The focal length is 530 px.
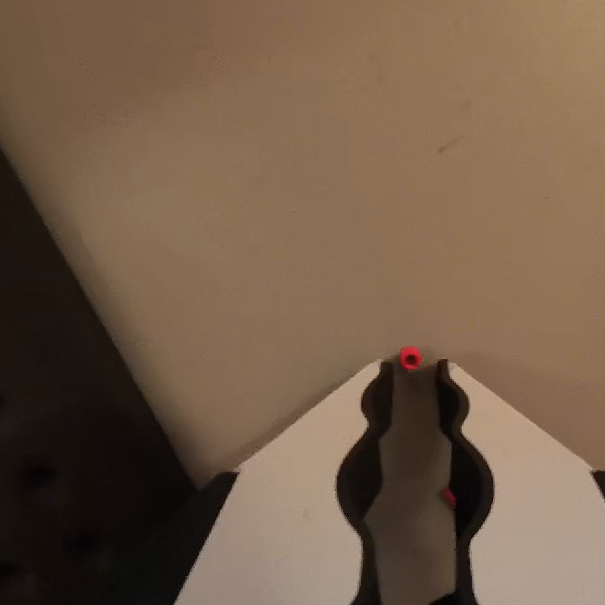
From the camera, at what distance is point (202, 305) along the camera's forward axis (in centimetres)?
15.8

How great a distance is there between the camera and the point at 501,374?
5.78 inches

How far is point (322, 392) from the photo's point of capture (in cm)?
15.6

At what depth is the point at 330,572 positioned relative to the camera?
70 millimetres
